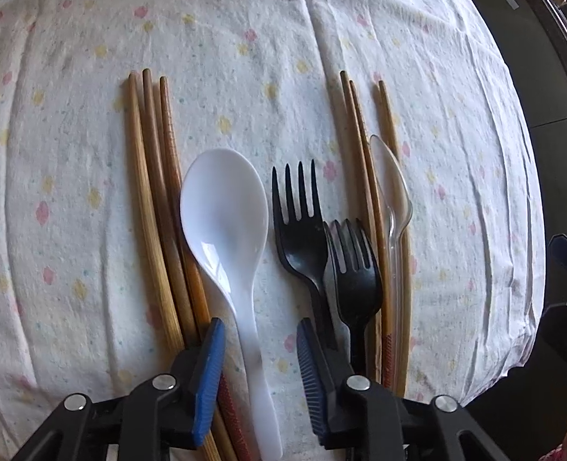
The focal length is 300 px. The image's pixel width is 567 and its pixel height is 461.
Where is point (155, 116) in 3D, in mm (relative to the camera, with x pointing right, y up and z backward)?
(-59, 55, -122)

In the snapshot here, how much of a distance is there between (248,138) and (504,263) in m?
0.230

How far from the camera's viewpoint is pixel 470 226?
0.188m

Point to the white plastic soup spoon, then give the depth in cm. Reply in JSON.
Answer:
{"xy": [230, 247], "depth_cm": 12.8}

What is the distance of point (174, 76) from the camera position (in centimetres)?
12.7

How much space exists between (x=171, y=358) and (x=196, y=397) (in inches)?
2.40

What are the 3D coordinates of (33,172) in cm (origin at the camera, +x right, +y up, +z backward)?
(-12.0, 3.1, -10.3)

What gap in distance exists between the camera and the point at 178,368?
81mm

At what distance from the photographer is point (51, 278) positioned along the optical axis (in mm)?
104

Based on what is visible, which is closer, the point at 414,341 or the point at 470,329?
the point at 414,341

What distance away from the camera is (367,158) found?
0.505 ft

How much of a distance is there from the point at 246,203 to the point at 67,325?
0.103m

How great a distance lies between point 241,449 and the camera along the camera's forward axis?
123 mm

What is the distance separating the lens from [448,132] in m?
0.185

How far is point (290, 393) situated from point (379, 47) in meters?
0.224

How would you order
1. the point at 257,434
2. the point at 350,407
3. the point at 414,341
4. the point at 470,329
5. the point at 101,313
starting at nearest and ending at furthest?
the point at 350,407, the point at 101,313, the point at 257,434, the point at 414,341, the point at 470,329

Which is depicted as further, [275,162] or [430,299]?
[430,299]

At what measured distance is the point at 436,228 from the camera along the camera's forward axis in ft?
0.575
